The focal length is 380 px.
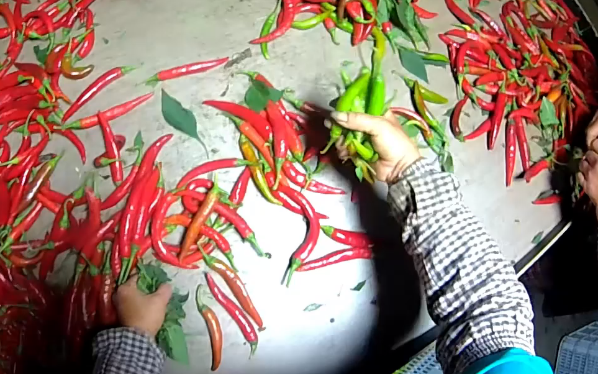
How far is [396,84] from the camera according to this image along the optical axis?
2.081 feet

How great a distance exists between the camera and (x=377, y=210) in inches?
23.28

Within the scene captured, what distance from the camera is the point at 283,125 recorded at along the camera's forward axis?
563 millimetres

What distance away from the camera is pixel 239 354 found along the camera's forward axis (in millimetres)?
532

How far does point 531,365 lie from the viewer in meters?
0.250

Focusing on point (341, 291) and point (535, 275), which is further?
point (535, 275)

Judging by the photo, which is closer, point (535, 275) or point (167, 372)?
point (167, 372)

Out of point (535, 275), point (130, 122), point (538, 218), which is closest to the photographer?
point (130, 122)

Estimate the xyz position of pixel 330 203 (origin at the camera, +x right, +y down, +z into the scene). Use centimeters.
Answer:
(4.9, 2.5, 58.4)

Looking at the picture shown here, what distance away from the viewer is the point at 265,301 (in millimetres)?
551

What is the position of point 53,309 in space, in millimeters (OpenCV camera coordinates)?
(-366, 193, 473)

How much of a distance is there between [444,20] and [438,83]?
151 mm

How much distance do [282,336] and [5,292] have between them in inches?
17.03

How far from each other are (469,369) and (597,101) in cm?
79.1

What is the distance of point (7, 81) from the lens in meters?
0.518

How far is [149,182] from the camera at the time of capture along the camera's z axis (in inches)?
21.03

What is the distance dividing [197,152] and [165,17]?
0.262 meters

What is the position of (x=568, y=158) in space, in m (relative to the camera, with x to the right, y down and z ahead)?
(0.576, -0.053, 0.661)

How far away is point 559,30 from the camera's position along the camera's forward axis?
73.4cm

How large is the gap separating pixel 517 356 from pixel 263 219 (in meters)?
0.403

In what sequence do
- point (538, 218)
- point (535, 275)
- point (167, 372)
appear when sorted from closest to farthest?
point (167, 372) < point (538, 218) < point (535, 275)

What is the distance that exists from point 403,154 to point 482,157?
303 millimetres
